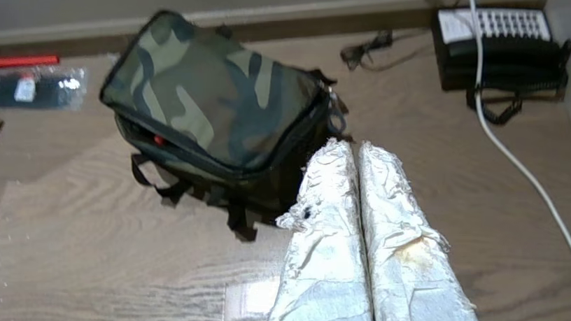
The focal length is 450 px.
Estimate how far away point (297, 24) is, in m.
0.892
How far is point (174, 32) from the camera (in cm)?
71.5
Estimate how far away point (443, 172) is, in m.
0.778
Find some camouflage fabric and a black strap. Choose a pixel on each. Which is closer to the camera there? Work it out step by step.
Camouflage fabric: at (216, 93), depth ≈ 66.6 cm
Black strap: at (169, 192), depth ≈ 79.5 cm
Depths: 66.6 < 79.5
Answer: camouflage fabric
